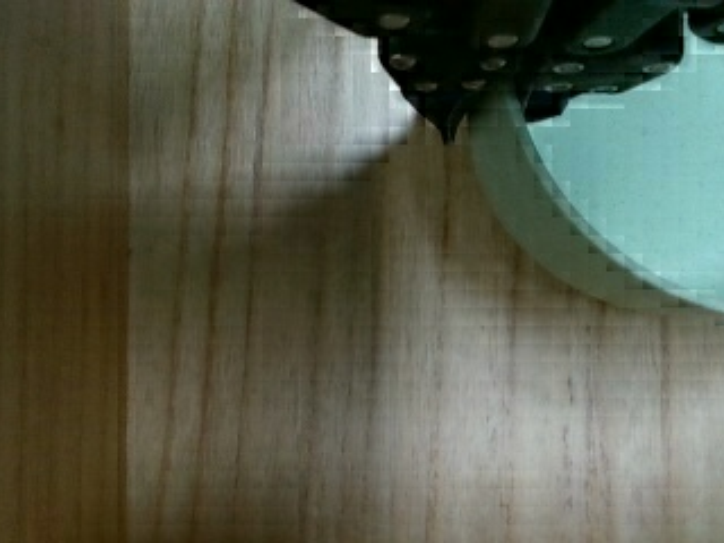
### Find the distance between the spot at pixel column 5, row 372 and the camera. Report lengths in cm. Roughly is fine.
13

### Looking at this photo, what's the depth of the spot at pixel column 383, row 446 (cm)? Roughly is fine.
20

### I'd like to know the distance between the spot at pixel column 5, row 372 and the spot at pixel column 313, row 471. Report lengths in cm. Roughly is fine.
9

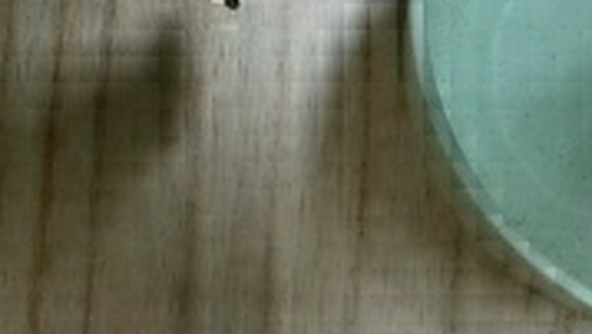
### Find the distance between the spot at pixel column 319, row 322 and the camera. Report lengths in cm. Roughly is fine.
21

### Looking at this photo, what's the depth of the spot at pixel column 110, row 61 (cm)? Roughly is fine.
22

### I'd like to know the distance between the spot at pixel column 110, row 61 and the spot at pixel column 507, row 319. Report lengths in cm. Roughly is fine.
10

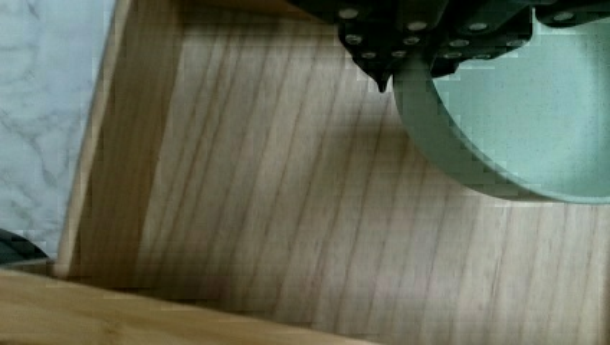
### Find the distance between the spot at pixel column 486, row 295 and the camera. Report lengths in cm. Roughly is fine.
31

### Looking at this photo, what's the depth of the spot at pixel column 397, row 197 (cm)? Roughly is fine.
32

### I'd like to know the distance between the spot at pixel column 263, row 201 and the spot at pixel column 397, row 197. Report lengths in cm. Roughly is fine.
10

